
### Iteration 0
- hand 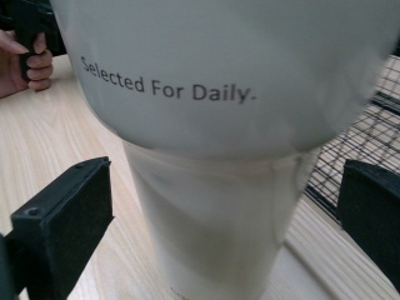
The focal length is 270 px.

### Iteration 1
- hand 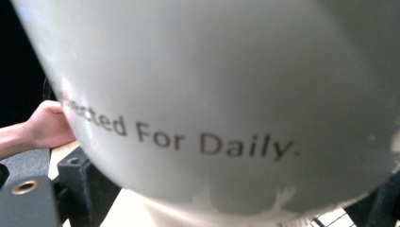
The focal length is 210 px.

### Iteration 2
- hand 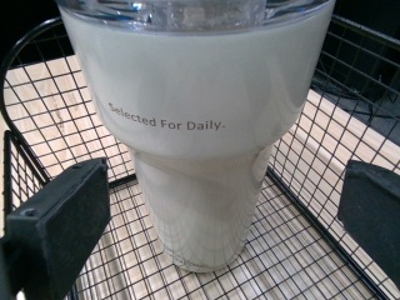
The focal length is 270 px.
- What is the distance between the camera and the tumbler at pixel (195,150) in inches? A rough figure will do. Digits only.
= 4
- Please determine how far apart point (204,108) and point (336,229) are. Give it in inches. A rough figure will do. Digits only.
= 8
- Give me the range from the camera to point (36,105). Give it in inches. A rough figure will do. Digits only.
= 15
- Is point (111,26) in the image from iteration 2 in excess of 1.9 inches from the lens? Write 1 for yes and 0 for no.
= 1
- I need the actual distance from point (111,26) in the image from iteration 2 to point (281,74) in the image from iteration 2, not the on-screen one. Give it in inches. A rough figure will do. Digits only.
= 2
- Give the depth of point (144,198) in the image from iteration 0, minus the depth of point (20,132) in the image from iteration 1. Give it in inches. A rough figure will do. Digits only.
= -9
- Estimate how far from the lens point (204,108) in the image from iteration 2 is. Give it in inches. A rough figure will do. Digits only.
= 3
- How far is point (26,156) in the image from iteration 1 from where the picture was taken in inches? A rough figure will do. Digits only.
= 49
